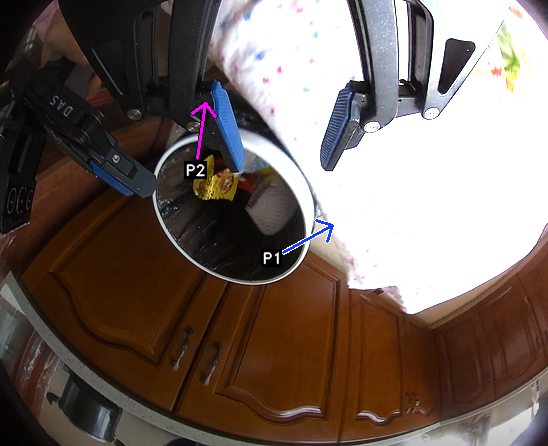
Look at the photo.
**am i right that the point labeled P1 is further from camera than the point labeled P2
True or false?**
true

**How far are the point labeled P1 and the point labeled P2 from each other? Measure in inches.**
approx. 7.6 in

